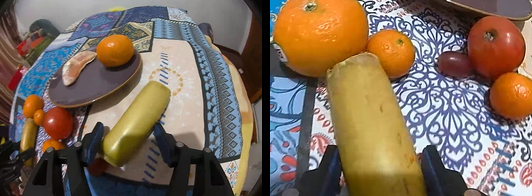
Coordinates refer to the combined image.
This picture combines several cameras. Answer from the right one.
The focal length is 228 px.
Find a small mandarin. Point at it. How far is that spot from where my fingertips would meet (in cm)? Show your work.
Where the fingertips would meet: pixel (382, 152), depth ≈ 13.1 cm
Small mandarin: pixel (391, 53), depth ≈ 14.1 cm
Ahead = object depth - fingertip depth = 14.1 - 13.1 = 1.0 cm
Right of the fingertips ≈ 0.6 cm
Down from the fingertips ≈ -6.0 cm
Distance = √(ahead² + right² + down²) = √(1.0² + 0.6² + (-6.0)²) = 6.1 cm
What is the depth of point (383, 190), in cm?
8.9
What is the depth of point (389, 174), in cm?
9.2
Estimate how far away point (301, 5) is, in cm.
12.3
